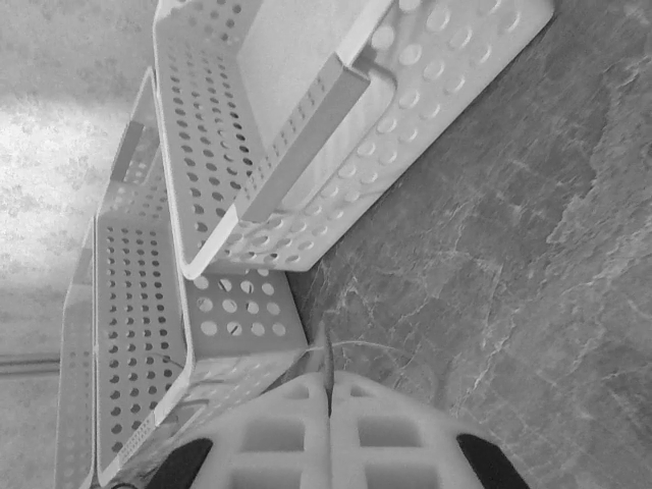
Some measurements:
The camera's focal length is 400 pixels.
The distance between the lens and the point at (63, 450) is 474 millimetres.
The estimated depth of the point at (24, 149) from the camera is 479 millimetres.
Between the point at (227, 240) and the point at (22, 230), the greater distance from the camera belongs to the point at (22, 230).
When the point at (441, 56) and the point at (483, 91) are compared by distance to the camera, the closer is the point at (441, 56).
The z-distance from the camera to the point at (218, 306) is 225 millimetres.
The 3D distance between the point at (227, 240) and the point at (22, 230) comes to 546 millimetres.
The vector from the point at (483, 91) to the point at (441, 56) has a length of 42 millimetres.
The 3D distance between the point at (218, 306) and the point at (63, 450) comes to 418 millimetres.
